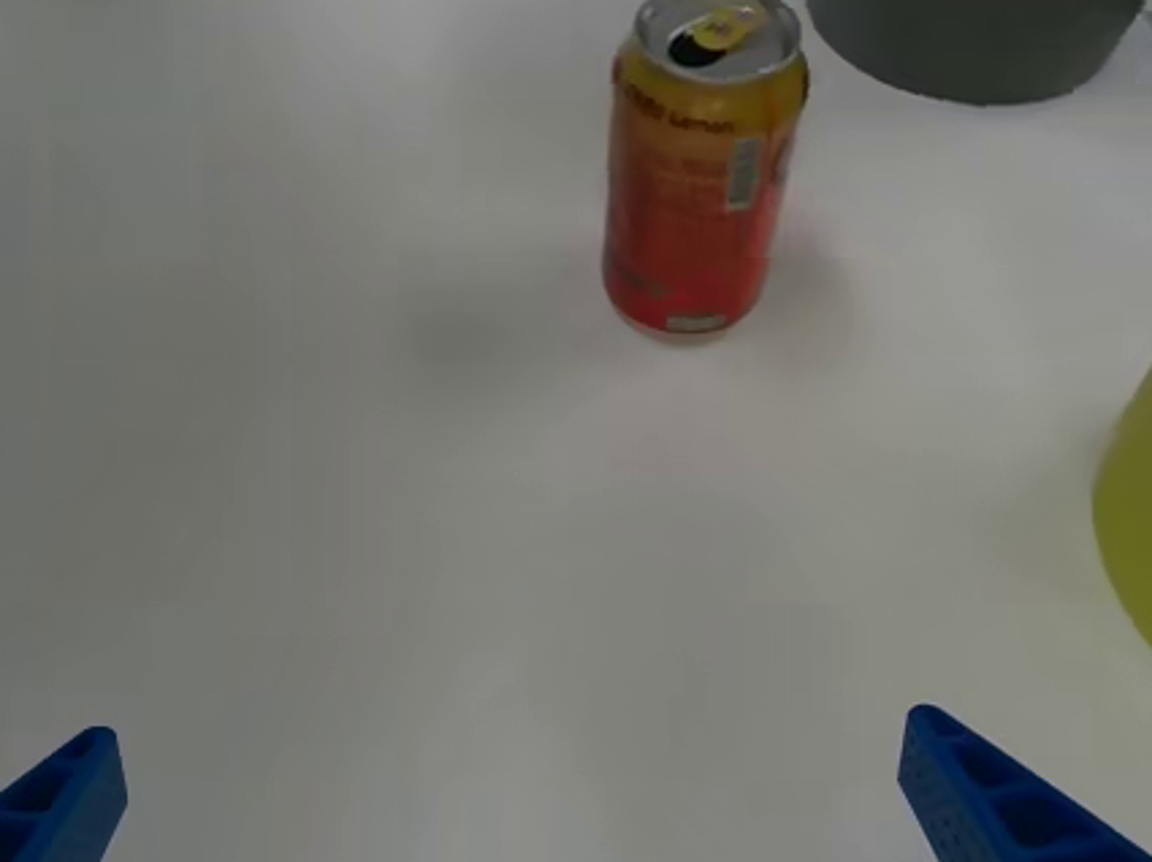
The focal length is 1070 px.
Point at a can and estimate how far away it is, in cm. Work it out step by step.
Position in the image: (706, 101)
Edges: (612, 154), (788, 162)
Apparent size = √((788 - 612)² + (162 - 154)²) = 176 px
True size ≈ 6.0 cm
Distance from the camera = focal length · true size / apparent size = 1070 · 6.0 / 176 = 36.5 cm
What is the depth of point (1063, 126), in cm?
50.1
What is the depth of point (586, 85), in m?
0.530
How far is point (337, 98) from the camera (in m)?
0.522
